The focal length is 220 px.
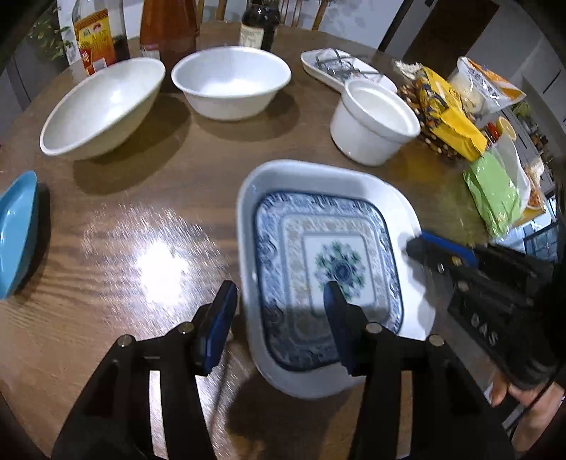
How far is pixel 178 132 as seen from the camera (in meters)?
0.173

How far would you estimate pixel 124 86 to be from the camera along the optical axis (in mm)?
148

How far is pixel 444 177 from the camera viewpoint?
24.2 cm

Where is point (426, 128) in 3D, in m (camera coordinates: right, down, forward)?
(0.208, -0.150, 0.240)

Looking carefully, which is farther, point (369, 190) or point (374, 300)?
point (369, 190)

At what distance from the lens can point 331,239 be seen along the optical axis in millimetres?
153

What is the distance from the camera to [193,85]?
0.175m

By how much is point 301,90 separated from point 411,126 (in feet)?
0.473

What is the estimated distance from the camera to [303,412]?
0.114 metres

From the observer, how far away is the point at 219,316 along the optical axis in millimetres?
87

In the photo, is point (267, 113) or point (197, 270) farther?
point (267, 113)

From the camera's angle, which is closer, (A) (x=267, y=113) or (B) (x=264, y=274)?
(B) (x=264, y=274)

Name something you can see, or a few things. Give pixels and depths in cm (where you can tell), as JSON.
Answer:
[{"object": "blue dish", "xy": [17, 233]}, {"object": "white pot", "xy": [375, 122], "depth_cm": 14.5}]

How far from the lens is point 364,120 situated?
5.91 inches

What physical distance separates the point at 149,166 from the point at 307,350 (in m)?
0.188

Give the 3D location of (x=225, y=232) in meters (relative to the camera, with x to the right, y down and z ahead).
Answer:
(-0.042, 0.001, 0.150)

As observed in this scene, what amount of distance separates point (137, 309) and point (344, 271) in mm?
148

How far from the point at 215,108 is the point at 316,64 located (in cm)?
20.3
